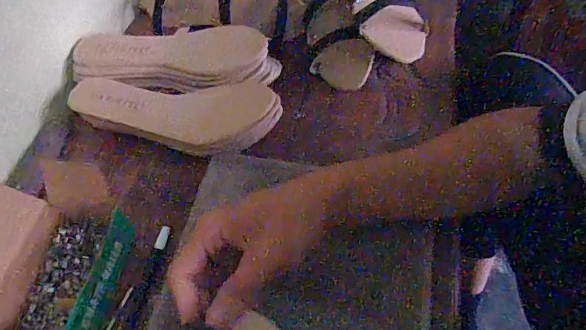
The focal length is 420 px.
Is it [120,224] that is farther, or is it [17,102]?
[17,102]

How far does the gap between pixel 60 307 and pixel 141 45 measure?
31.0 centimetres

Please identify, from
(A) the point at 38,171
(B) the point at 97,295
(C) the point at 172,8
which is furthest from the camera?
(C) the point at 172,8

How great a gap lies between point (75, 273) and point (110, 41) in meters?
0.276

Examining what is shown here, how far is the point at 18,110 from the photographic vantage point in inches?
18.57

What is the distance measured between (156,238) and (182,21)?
32.2 cm

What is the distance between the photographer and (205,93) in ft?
1.504

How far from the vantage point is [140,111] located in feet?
1.480

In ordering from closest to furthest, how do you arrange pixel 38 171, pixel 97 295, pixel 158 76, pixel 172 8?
pixel 97 295
pixel 38 171
pixel 158 76
pixel 172 8

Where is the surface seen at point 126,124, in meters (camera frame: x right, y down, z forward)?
(-0.178, -0.044, 0.449)

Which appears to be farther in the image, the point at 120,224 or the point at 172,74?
the point at 172,74

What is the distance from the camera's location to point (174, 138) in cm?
43.4

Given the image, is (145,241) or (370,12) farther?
(370,12)

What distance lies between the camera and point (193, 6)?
1.815ft

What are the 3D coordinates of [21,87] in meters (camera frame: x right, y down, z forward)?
(-0.307, -0.088, 0.473)

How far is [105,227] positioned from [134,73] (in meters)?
0.186

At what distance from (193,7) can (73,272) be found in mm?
360

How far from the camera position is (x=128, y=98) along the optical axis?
1.516 feet

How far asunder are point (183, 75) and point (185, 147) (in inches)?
3.86

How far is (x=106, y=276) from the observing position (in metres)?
0.373

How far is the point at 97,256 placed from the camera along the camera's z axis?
379 millimetres

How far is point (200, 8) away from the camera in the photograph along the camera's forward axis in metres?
0.551

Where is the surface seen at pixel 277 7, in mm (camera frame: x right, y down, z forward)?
(-19, -191, 510)
